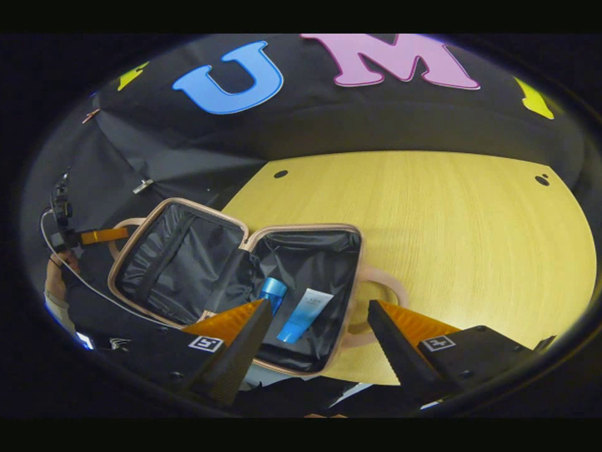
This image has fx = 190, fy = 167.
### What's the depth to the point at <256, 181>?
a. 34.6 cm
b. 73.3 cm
b

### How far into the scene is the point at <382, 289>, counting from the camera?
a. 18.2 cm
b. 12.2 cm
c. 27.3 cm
c

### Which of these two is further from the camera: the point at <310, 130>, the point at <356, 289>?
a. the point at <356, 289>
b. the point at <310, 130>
b

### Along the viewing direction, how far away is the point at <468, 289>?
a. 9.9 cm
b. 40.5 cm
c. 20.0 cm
c

